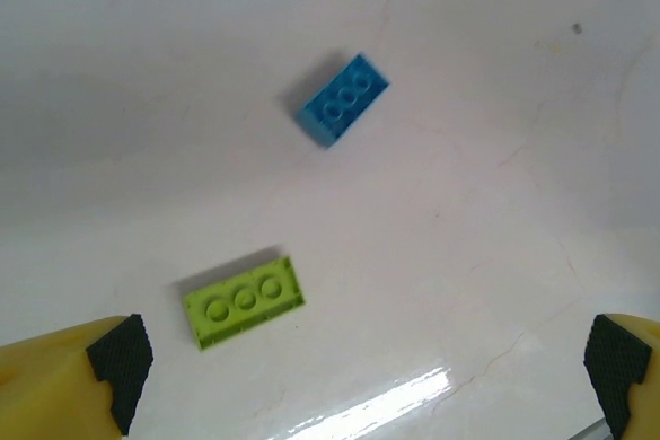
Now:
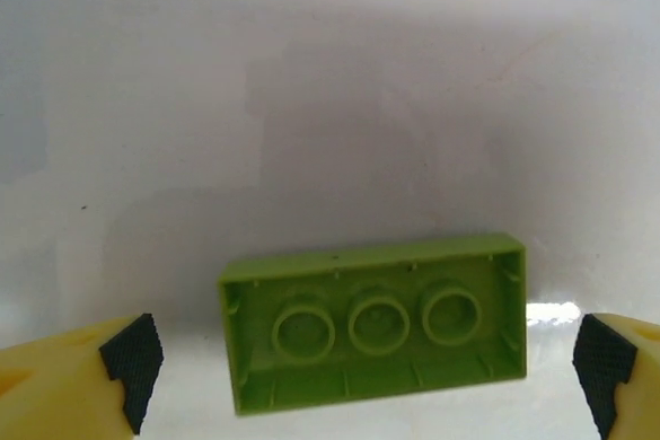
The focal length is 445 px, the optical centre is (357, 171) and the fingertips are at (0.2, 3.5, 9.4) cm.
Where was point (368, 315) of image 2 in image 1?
[241, 297]
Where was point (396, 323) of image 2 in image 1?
[253, 298]
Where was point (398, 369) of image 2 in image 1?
[259, 316]
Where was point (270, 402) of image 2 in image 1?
[212, 342]
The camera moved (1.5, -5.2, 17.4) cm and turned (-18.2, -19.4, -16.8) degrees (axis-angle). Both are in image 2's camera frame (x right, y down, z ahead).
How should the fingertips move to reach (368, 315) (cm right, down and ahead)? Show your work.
Match in image 1: (241, 297)
Lens distortion: small
Without the rotation = (241, 297) rotated by (18.2, 19.4, 16.8) degrees = (385, 137)
Parallax in y = 137 - 315 = -178 px
Pixels from centre = 137 - 171 = -34 px
Depth = (focal length * move down - pixels from centre * move ahead) / parallax = (445 * (-5.2) - (-34) * 17.4) / (-178) = (-2314 - (-591.6)) / (-178) = -1722.4 / (-178) = 9.7 cm
Right of the camera = (x - centre x) * depth / focal length = (368 - 357) * 9.7 / 445 = 0.2 cm
Down from the camera = (y - centre y) * depth / focal length = (315 - 171) * 9.7 / 445 = 3.1 cm
Offset = (right, down, depth) - fingertips = (0.2, 3.1, 9.7) - (0.2, 3.5, 9.4) = (0.0, -0.4, 0.3) cm
Between the fingers? yes
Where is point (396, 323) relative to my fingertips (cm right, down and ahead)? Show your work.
Match in image 1: (253, 298)
Lens distortion: small
Without the rotation = (253, 298) rotated by (18.2, 19.4, 16.8) degrees = (396, 141)
Parallax in y = 141 - 323 = -182 px
Pixels from centre = 141 - 171 = -30 px
Depth = (focal length * move down - pixels from centre * move ahead) / parallax = (445 * (-5.2) - (-30) * 17.4) / (-182) = (-2314 - (-522)) / (-182) = -1792 / (-182) = 9.8 cm
Right of the camera = (x - centre x) * depth / focal length = (396 - 357) * 9.8 / 445 = 0.9 cm
Down from the camera = (y - centre y) * depth / focal length = (323 - 171) * 9.8 / 445 = 3.3 cm
Offset = (right, down, depth) - fingertips = (0.9, 3.3, 9.8) - (0.2, 3.5, 9.4) = (0.7, -0.2, 0.4) cm
Between the fingers? maybe
